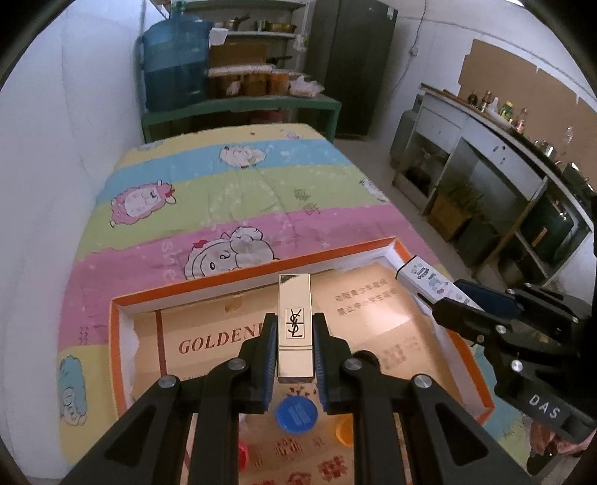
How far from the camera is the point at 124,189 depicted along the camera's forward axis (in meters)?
0.306

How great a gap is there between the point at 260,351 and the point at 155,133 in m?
1.002

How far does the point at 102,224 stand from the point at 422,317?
1.451 ft

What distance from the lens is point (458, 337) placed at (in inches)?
6.86

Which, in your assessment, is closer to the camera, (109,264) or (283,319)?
(283,319)

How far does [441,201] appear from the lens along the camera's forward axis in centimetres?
107.3

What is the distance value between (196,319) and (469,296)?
0.221 metres

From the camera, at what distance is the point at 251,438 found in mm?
128

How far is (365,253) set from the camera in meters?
0.240

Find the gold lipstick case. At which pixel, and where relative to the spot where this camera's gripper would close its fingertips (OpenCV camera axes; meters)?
(294, 324), offset (0.000, -0.002, -0.017)

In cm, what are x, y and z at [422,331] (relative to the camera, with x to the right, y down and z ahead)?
(13.0, 7.3, 20.1)

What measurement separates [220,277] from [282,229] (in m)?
0.111

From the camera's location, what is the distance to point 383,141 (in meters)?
1.931

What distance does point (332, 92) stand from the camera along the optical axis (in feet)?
4.983

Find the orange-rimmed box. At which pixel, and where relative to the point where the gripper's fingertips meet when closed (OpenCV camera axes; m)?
(115, 335), offset (-0.150, 0.028, 0.009)

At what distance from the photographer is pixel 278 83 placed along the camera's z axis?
2.414ft

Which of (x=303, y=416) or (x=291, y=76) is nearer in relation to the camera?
(x=303, y=416)

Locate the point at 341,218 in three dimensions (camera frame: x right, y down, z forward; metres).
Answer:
(0.063, -0.056, 0.302)

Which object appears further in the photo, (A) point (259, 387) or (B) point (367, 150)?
(B) point (367, 150)
